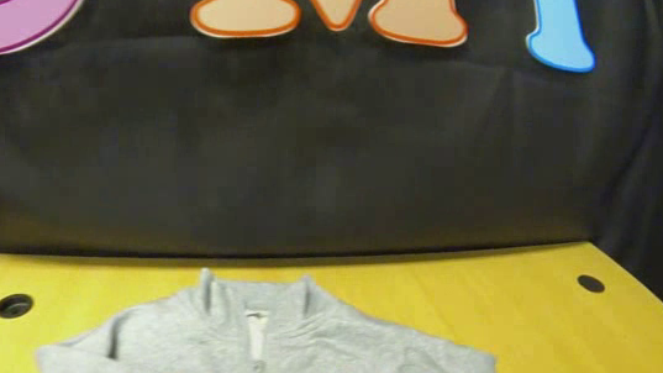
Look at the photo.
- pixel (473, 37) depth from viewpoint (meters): 0.472
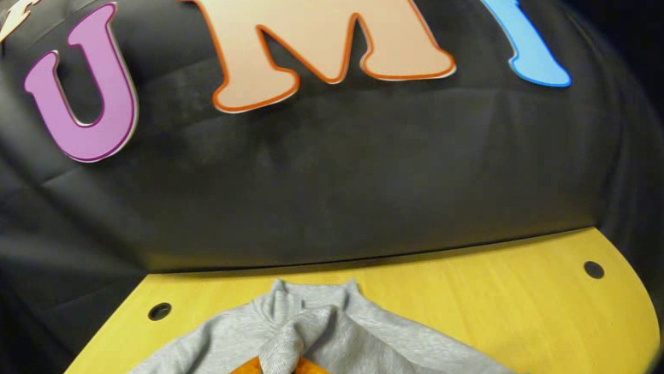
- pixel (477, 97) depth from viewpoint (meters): 0.382
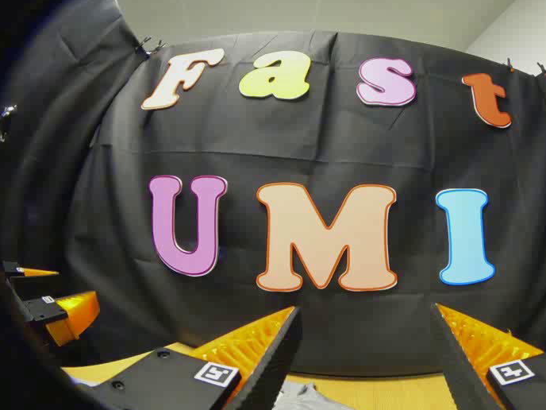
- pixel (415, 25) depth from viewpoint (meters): 2.347
